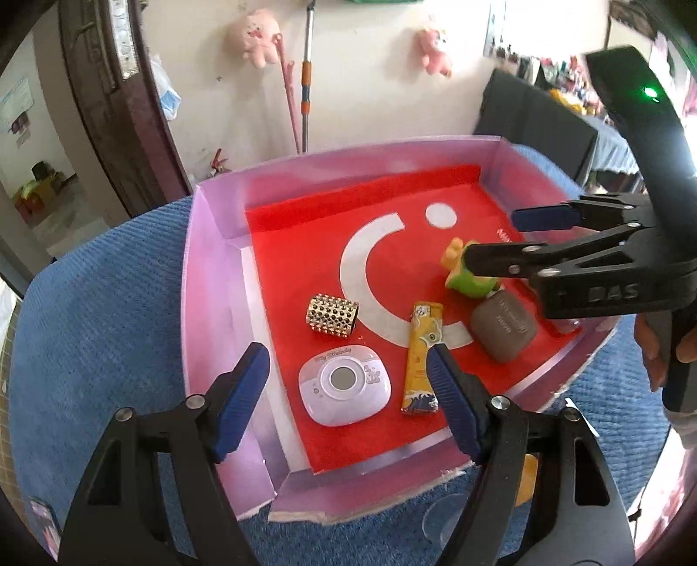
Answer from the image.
When you look at this photo, can you tell me which of the two, the point at (x=406, y=89) or the point at (x=400, y=390), is positioned farther away from the camera that took it?
point at (x=406, y=89)

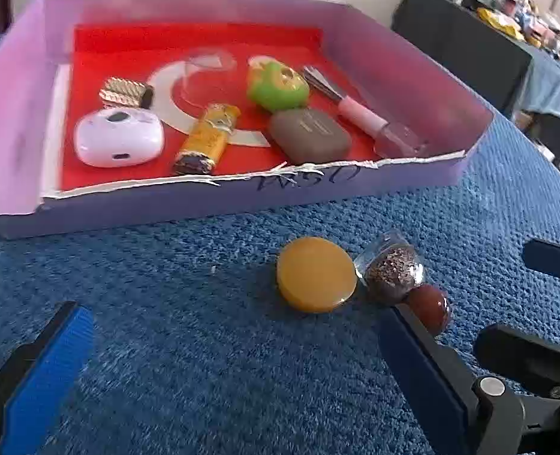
When you look at this photo, can you tell me which of the two, the point at (x=434, y=304) or the point at (x=519, y=104), is positioned farther away from the camera that took it?
point at (x=519, y=104)

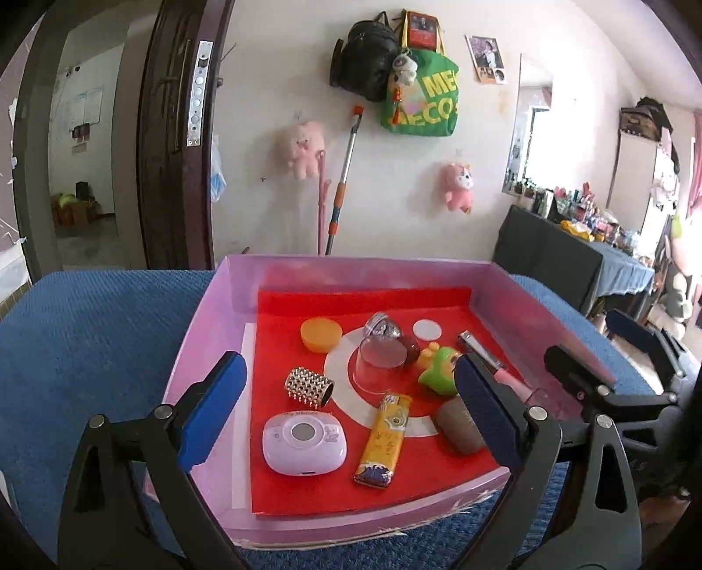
When you look at this photo, can you tell me which of the two, the point at (x=349, y=339) or the point at (x=248, y=203), is positioned farther away from the camera that took it?
point at (x=248, y=203)

